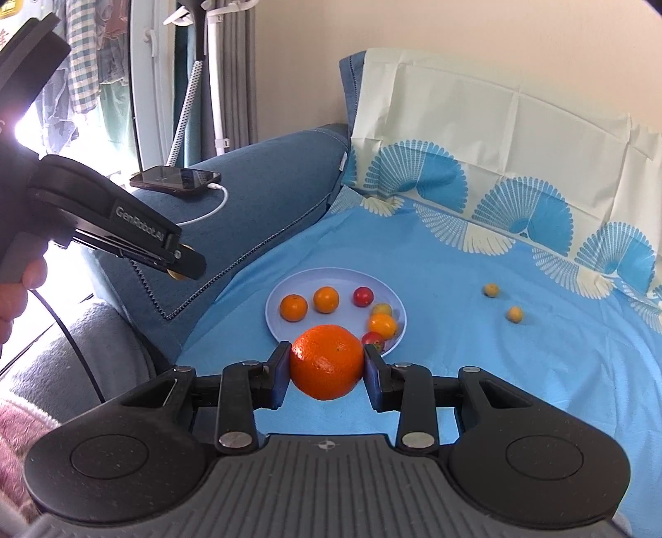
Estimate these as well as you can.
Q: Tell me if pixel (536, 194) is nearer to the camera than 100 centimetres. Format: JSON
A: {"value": true}
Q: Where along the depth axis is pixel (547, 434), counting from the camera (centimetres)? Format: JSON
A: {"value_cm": 5.0}
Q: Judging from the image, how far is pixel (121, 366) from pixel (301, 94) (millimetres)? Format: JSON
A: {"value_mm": 973}
